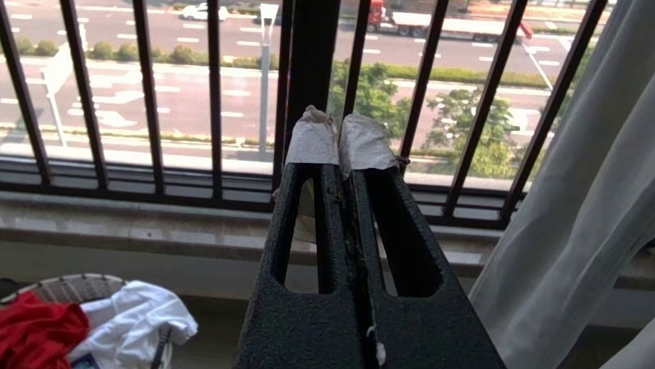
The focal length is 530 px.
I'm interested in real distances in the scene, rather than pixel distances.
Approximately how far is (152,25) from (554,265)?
2.414ft

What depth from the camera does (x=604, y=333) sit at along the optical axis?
131.7 centimetres

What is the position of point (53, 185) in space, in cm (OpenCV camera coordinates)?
(-59.5, 0.3, 112.8)

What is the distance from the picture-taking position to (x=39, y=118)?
41.98 inches

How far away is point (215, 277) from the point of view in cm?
120.9

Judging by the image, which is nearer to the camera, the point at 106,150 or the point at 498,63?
the point at 498,63

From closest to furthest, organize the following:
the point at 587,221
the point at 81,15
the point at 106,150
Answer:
1. the point at 587,221
2. the point at 81,15
3. the point at 106,150

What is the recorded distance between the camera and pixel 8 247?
1146 mm

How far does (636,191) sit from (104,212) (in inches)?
39.72

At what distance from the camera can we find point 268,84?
1.029 metres

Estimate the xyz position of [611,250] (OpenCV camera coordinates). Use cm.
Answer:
(26.2, 6.0, 51.8)

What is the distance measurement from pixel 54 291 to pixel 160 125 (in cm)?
37.2

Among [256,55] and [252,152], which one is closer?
[256,55]

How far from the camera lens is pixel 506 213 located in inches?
46.05

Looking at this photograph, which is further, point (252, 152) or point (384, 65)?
point (252, 152)

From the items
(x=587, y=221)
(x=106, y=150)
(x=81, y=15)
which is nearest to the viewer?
(x=587, y=221)

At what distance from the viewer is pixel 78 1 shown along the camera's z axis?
0.879 meters

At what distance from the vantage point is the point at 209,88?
0.981m

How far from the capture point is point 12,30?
0.917 m

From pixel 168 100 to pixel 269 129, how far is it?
21.4 centimetres

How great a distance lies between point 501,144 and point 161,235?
2.399 ft

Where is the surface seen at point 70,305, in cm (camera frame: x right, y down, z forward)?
(-42.8, 20.2, 87.9)

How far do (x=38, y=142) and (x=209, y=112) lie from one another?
371mm
